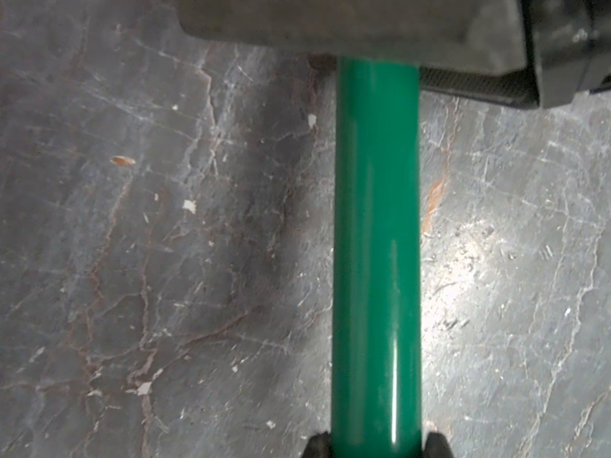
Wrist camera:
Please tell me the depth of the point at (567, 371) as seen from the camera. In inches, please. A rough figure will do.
Roughly 6 inches
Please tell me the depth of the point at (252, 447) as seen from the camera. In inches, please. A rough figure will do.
Roughly 6 inches
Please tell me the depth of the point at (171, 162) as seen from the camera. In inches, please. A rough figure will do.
Roughly 6 inches
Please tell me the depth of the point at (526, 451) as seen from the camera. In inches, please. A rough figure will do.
Roughly 6 inches
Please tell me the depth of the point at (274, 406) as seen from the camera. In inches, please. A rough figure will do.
Roughly 6 inches
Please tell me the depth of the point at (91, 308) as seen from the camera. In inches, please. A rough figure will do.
Roughly 6 inches
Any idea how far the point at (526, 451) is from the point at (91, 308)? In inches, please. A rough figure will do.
Roughly 7 inches
